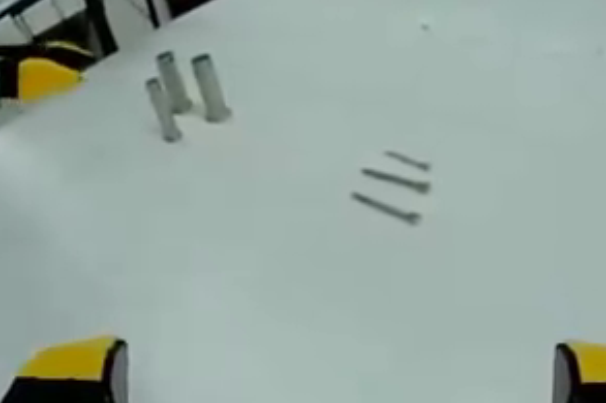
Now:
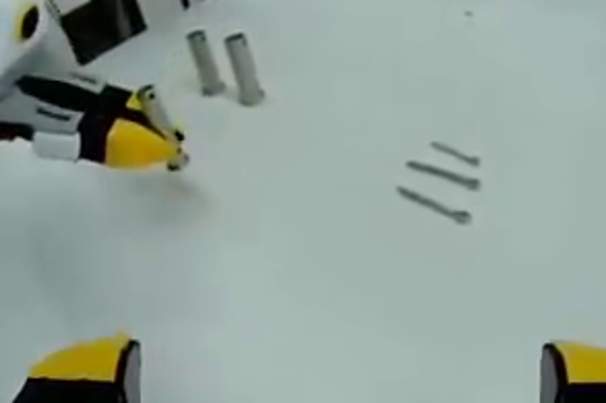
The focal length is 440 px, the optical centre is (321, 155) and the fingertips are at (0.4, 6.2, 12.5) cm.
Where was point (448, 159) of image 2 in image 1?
[400, 166]
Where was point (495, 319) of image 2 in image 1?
[447, 315]
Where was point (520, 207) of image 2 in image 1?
[471, 210]
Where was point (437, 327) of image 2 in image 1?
[392, 323]
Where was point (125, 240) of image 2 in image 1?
[101, 251]
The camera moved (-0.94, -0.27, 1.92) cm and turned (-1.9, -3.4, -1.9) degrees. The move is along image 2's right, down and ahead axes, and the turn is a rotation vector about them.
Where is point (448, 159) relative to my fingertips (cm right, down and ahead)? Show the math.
In image 1: (400, 166)
Lens distortion: too large to triangulate
Estimated depth ≈ 29.3 cm
Right of the camera ≈ 8.7 cm
Down from the camera ≈ 0.3 cm
From the fingertips = (right, down, depth) - fingertips = (8.7, 0.3, 29.3) - (0.4, 6.2, 12.5) = (8.3, -5.9, 16.8) cm
Would the fingertips close on that exact spot? no
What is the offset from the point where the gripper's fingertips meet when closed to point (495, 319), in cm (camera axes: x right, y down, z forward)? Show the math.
In image 1: (447, 315)
Lens distortion: too large to triangulate
Estimated depth ≈ 19.3 cm
Right of the camera ≈ 8.5 cm
Down from the camera ≈ 8.0 cm
From the fingertips = (right, down, depth) - fingertips = (8.5, 8.0, 19.3) - (0.4, 6.2, 12.5) = (8.1, 1.8, 6.8) cm
Would the fingertips close on that exact spot? no
